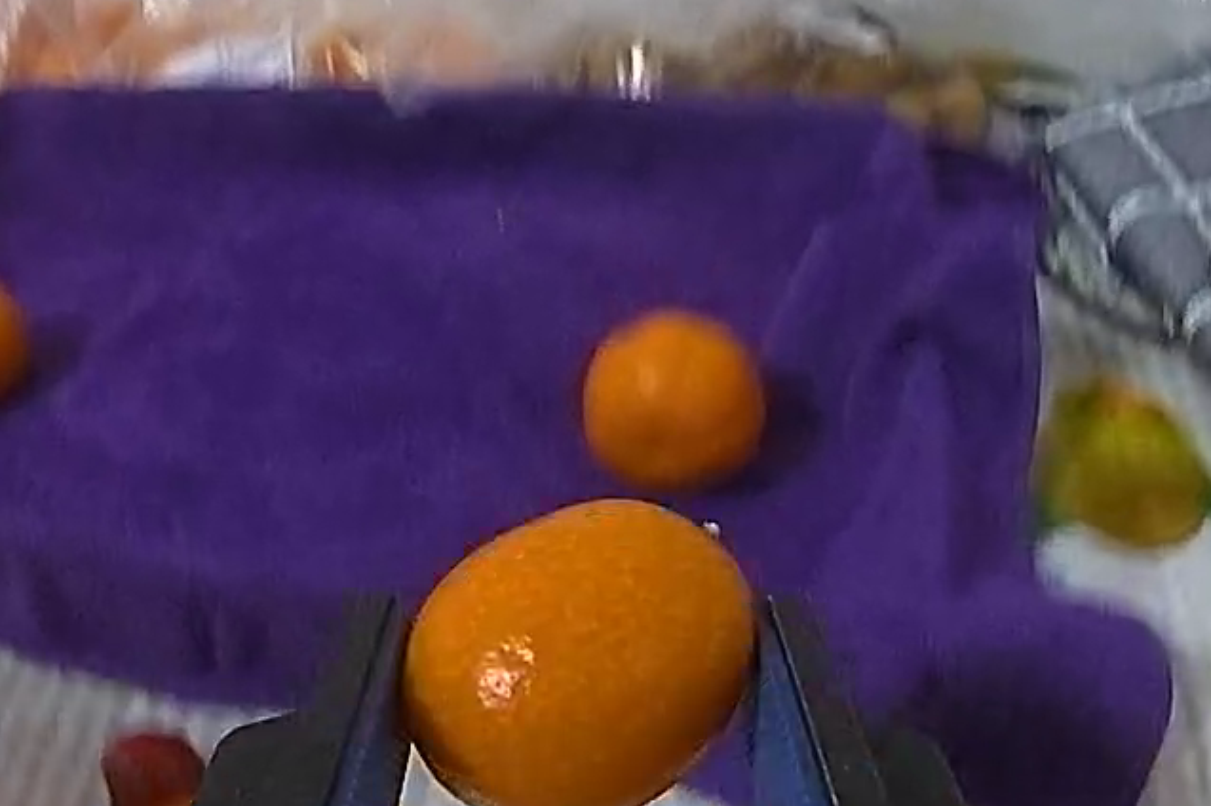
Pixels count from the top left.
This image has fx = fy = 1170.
(1) To get to the purple towel @ column 318, row 327, does the small orange fruit @ column 580, row 652 need to travel up or down in the frame?
Solution: Up.
(2) Relative to the purple towel @ column 318, row 327, how far left/right, up/down and forward/back is the grey checked cloth @ column 1183, row 156, using the camera's directions? A rough figure will do.
Solution: 26 centimeters right, 5 centimeters up, 1 centimeter back.
(3) Versus the small orange fruit @ column 580, row 652, is the grey checked cloth @ column 1183, row 156 further right or further left in the image?
Solution: Right.
(4) Seen from the camera, does the small orange fruit @ column 580, row 652 have to move closer or farther to get over to the purple towel @ column 318, row 327?
Solution: Farther.
(5) Can you tell me if the small orange fruit @ column 580, row 652 is too wide for a gripper that opens to 8 centimeters?
Solution: No.
